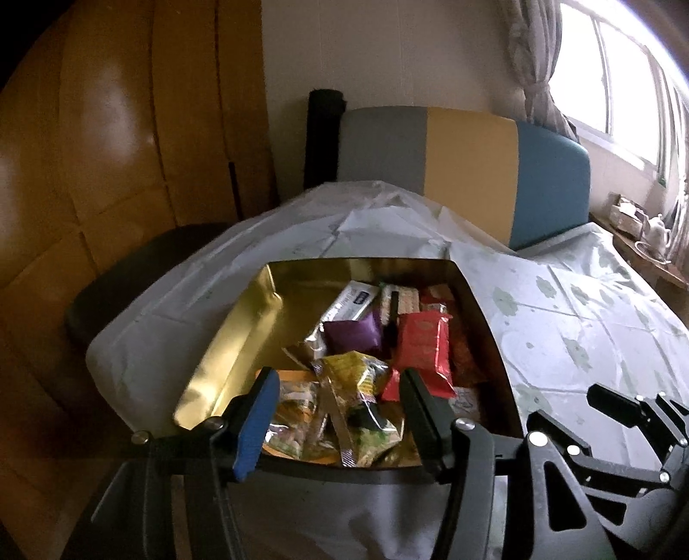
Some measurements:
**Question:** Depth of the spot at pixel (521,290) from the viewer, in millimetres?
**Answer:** 374 mm

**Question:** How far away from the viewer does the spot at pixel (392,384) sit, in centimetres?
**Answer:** 21.3 cm

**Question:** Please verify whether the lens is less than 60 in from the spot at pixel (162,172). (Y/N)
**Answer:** Y

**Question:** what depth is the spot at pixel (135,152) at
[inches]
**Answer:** 23.7 in

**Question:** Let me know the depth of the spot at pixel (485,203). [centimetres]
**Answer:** 86.3 cm

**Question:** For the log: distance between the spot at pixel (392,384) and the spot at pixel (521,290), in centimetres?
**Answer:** 32.4 cm

